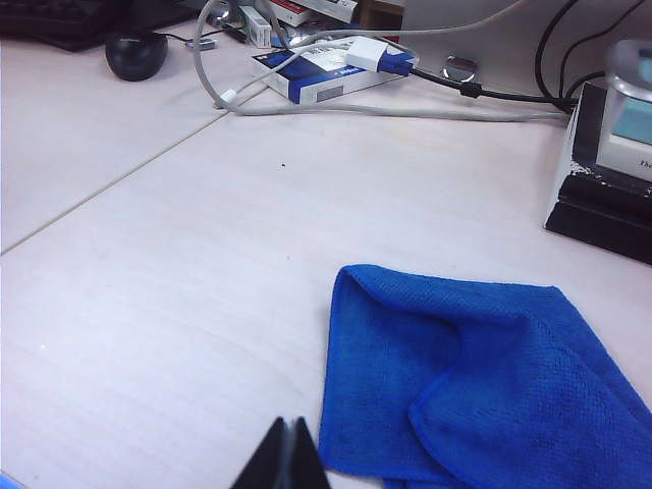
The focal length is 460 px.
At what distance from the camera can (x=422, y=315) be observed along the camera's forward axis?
269mm

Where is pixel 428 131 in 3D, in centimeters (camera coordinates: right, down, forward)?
(10.2, -11.7, 48.9)

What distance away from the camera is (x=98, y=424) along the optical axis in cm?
22.6

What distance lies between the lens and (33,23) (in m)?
0.548

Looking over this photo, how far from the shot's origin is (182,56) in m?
0.583

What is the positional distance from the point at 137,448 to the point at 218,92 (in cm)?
40.0

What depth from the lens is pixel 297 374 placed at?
0.256 meters

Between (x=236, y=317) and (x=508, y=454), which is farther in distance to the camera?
(x=236, y=317)

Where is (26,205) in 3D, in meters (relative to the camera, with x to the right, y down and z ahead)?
(-0.224, -0.028, 0.343)

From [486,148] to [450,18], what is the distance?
0.205 metres

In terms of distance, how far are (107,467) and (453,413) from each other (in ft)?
0.536

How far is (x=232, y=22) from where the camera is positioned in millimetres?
672

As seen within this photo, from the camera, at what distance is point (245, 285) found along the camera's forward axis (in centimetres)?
30.2

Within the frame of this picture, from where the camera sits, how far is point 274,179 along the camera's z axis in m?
0.397

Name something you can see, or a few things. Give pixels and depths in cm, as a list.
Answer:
- soft bright blue microfibre rag (479, 387): 23.3 cm

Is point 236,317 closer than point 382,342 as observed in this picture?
No

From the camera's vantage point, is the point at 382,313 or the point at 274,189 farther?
the point at 274,189

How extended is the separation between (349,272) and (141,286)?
0.440 ft
